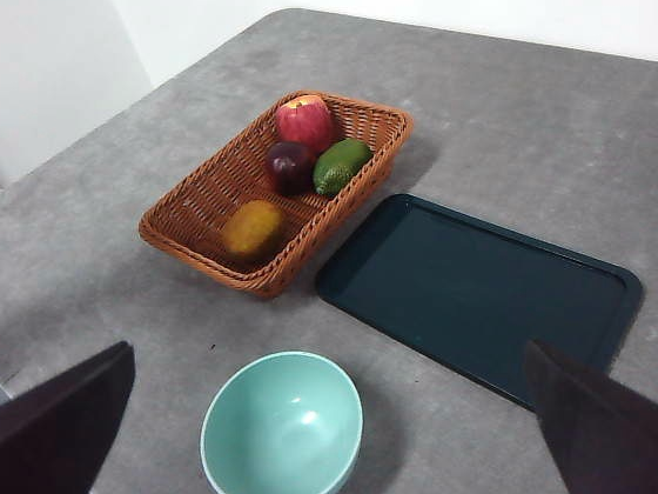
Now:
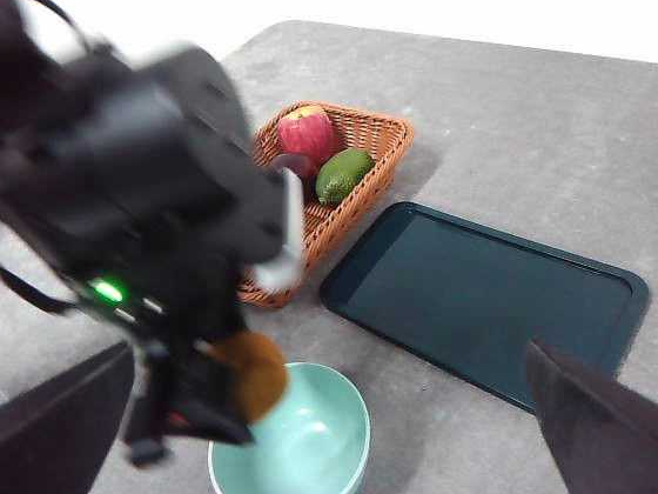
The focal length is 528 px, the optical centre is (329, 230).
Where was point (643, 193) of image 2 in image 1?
[639, 191]
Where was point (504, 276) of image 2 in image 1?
[499, 271]
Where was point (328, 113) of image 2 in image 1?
[327, 103]
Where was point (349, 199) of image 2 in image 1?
[346, 190]
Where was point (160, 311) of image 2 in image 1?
moved
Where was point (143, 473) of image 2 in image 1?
[135, 457]
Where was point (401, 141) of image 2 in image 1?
[399, 133]
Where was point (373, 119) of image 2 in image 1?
[372, 110]
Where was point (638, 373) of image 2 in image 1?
[630, 369]
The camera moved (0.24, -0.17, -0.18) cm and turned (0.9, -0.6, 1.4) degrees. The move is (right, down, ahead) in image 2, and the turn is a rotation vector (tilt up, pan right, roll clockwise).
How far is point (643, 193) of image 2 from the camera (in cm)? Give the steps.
In image 1: (639, 191)
Lens distortion: small
With the camera's turn undone = (639, 191) rotated by (-0.9, 0.6, -1.4) degrees = (645, 191)
Parallax in x = 645 − 643 = 2 px, too small to triangulate
Estimated depth ≈ 54.2 cm
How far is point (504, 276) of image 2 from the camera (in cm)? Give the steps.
In image 1: (499, 271)
Lens distortion: small
With the camera's turn undone = (499, 271) rotated by (-0.9, 0.6, -1.4) degrees = (506, 275)
Parallax in x = 506 − 504 = 2 px, too small to triangulate
Estimated depth ≈ 50.2 cm
